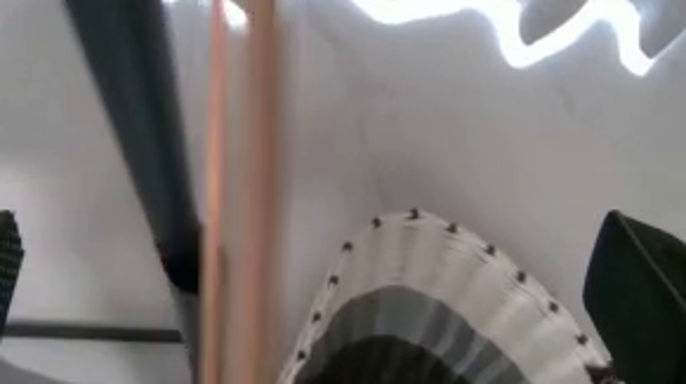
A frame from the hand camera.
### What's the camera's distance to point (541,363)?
71.9 cm

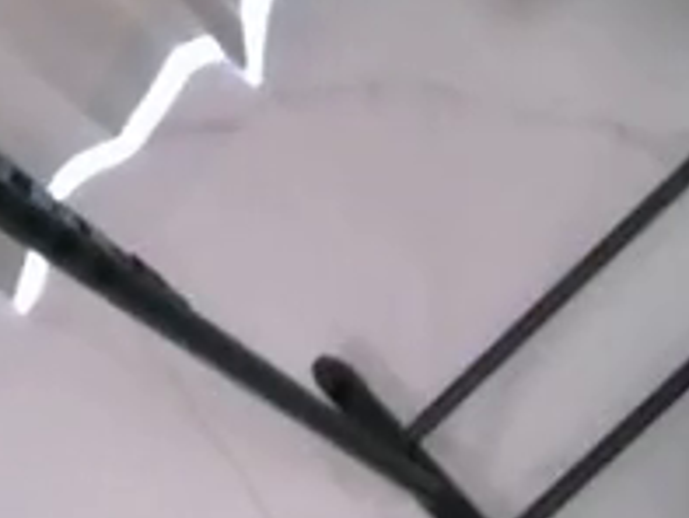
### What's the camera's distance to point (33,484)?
126.5 cm

